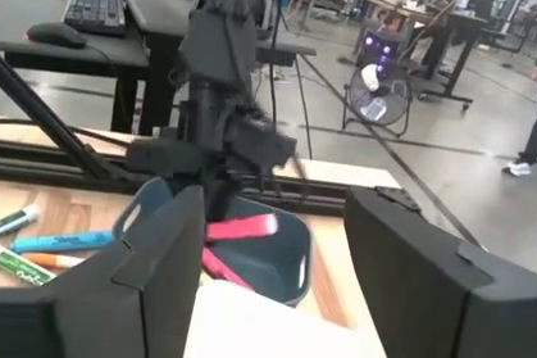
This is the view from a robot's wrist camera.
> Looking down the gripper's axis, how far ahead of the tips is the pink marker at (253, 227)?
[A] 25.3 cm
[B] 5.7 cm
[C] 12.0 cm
A
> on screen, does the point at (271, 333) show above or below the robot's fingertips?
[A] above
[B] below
B
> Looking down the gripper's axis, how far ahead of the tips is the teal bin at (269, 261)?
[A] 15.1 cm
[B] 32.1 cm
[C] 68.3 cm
B
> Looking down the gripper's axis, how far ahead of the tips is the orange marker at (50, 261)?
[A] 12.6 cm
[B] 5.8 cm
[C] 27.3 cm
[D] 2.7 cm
C
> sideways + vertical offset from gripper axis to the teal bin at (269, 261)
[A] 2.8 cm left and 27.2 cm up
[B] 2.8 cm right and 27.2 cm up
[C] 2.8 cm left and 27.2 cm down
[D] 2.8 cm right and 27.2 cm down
D
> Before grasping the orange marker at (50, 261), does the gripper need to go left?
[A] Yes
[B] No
A
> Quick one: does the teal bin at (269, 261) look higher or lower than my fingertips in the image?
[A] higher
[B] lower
B
